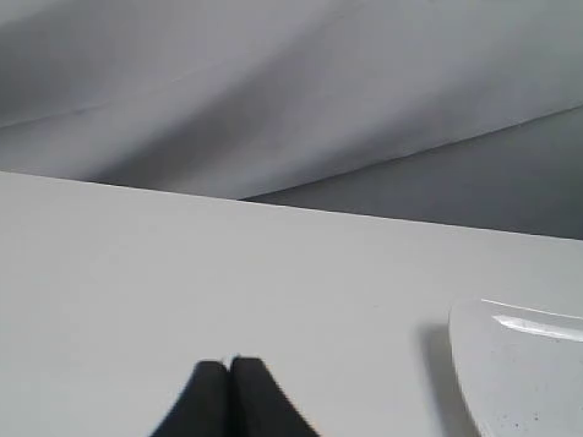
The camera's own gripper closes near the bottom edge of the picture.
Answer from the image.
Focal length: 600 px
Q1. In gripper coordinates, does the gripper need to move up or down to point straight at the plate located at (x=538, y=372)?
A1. The gripper should go down.

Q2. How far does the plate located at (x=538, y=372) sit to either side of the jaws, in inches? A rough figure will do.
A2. 9 in to the right.

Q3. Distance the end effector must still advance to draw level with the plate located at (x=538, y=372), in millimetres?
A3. Something like 281 mm.

